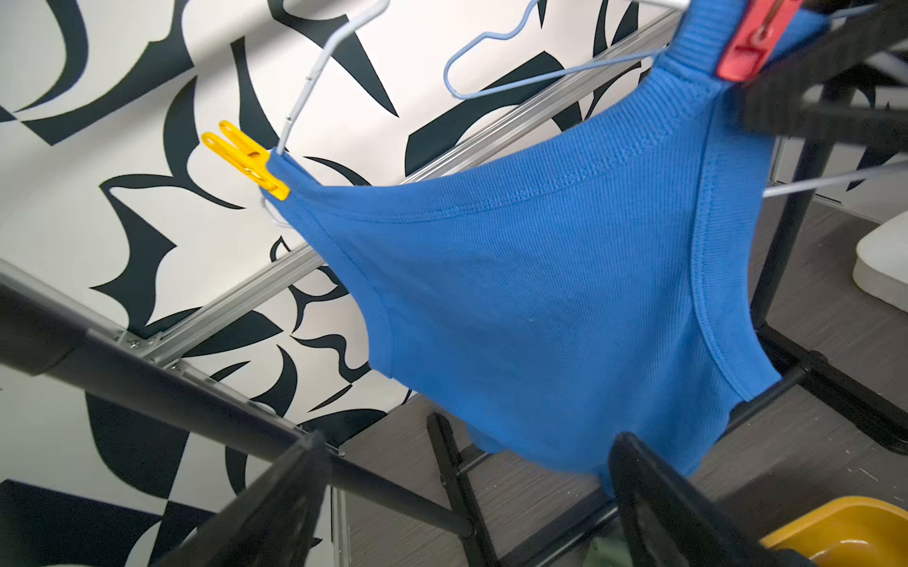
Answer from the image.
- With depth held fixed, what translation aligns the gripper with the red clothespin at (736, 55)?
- 0.093 m right, 0.101 m up
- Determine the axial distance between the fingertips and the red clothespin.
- 0.066 m
